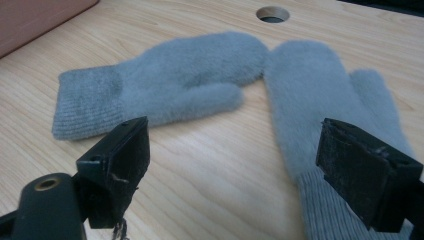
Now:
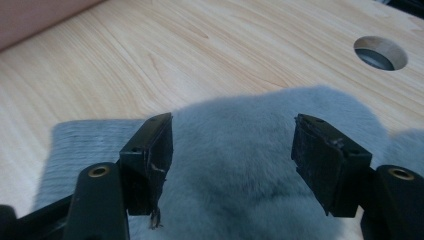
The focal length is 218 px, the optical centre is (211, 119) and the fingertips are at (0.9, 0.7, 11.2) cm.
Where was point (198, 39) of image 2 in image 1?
[150, 26]
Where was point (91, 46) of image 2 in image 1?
[74, 41]
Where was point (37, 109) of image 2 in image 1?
[42, 81]
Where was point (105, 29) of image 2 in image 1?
[82, 30]
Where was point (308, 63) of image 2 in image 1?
[226, 27]
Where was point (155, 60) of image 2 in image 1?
[121, 42]
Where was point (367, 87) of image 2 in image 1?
[264, 33]
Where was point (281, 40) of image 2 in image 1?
[207, 17]
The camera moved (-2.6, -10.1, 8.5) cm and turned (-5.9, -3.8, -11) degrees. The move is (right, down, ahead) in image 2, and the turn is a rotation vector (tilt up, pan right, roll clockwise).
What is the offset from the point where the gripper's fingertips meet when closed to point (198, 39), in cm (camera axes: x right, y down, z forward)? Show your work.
Same point in image 1: (150, 26)
Lens distortion: small
Without the rotation = (150, 26) rotated by (5.9, 3.8, 11) degrees = (184, -9)
Shift in y = -9 - 39 = -48 px
Pixels from centre = -9 - 119 = -128 px
Depth = (focal length * move down - pixels from centre * move ahead) / shift = (218 * (-10.1) - (-128) * 8.5) / (-48) = (-2201.8 - (-1088)) / (-48) = -1113.8 / (-48) = 23.2 cm
Right of the camera = (x - centre x) * depth / focal length = (198 - 211) * 23.2 / 218 = -1.4 cm
Down from the camera = (y - centre y) * depth / focal length = (39 - 119) * 23.2 / 218 = -8.5 cm
Offset = (right, down, depth) - fingertips = (-1.4, -8.5, 23.2) - (0.9, 0.7, 11.2) = (-2.3, -9.2, 12.0) cm
Between the fingers? no
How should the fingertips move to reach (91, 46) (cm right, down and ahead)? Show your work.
Same point in image 1: (74, 41)
Lens distortion: small
Without the rotation = (74, 41) rotated by (5.9, 3.8, 11) degrees = (107, -6)
Shift in y = -6 - 46 = -52 px
Pixels from centre = -6 - 119 = -125 px
Depth = (focal length * move down - pixels from centre * move ahead) / shift = (218 * (-10.1) - (-125) * 8.5) / (-52) = (-2201.8 - (-1062.5)) / (-52) = -1139.3 / (-52) = 21.9 cm
Right of the camera: about -12.2 cm
Down from the camera: about -7.4 cm
Offset = (right, down, depth) - fingertips = (-12.2, -7.4, 21.9) - (0.9, 0.7, 11.2) = (-13.1, -8.1, 10.7) cm
Between the fingers? no
